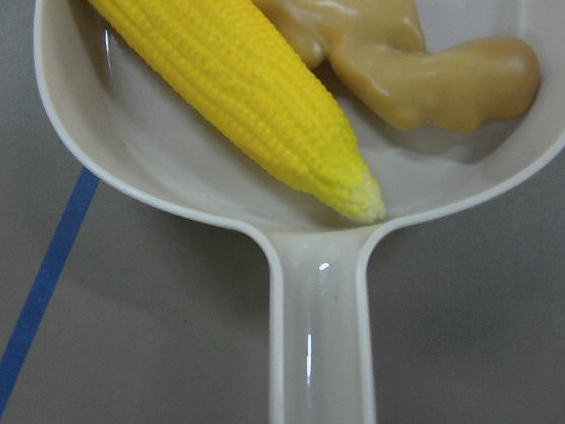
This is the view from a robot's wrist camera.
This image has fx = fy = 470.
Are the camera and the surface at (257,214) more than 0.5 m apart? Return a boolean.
False
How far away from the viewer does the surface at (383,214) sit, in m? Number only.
0.194
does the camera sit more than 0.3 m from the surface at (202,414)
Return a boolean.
False
